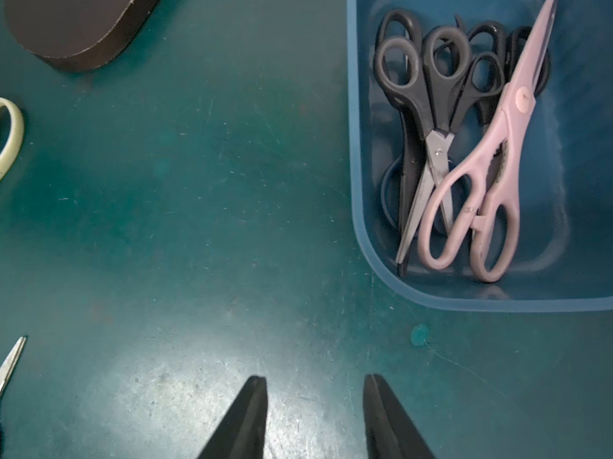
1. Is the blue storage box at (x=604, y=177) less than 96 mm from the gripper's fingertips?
No
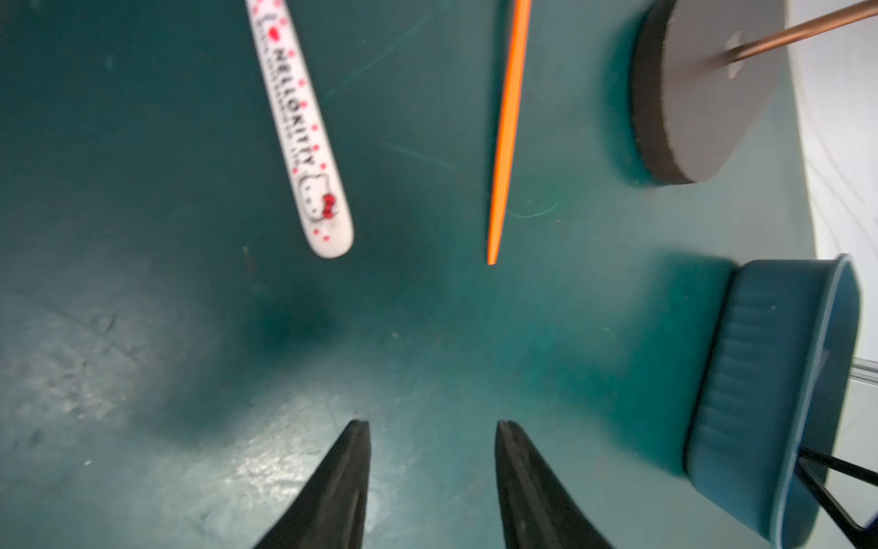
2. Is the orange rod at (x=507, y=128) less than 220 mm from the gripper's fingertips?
Yes
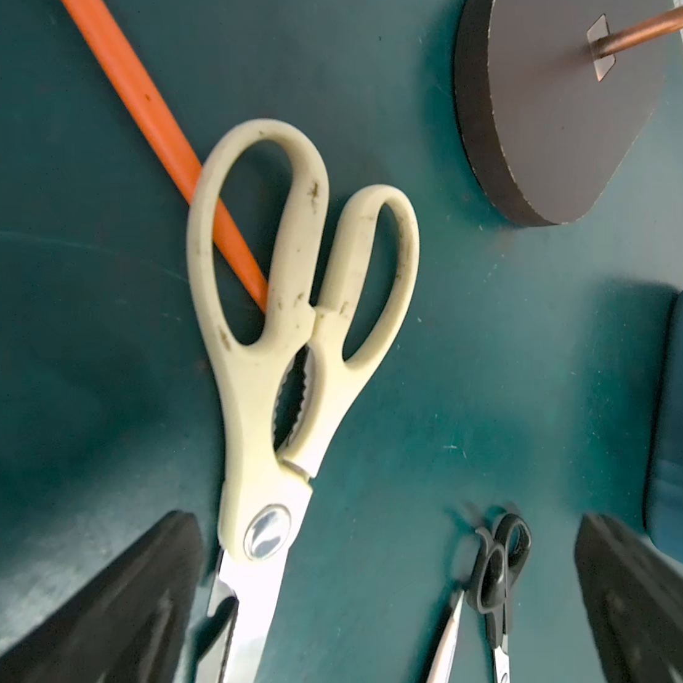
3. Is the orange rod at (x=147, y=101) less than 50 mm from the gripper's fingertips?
No
